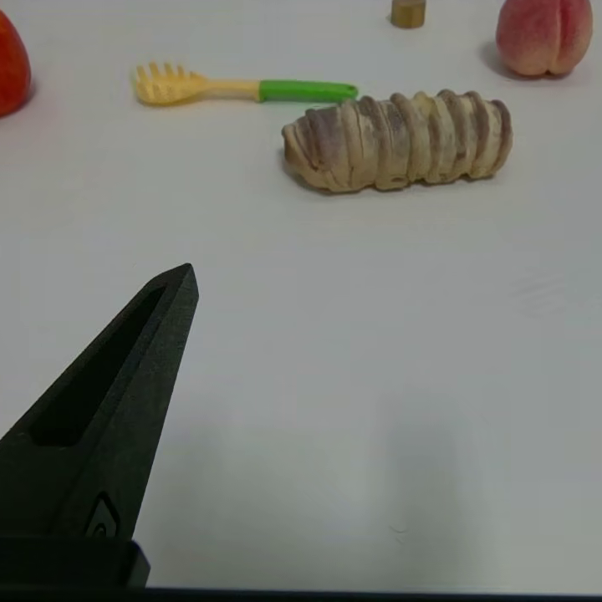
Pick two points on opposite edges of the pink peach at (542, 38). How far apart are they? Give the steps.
Real size ≈ 7.1 cm
Opposite edges: (496, 38), (590, 38)
Size in pixels = 590 - 496 = 94 px
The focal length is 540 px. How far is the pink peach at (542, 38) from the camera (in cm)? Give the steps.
Depth = focal length · real size / size in pixels = 540 · 7.1 / 94 = 40.8 cm
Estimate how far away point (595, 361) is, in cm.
27.4
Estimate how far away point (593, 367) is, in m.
0.27
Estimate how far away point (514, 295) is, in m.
0.30
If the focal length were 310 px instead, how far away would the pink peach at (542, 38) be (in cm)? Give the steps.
Depth = focal length · real size / size in pixels = 310 · 7.1 / 94 = 23.4 cm
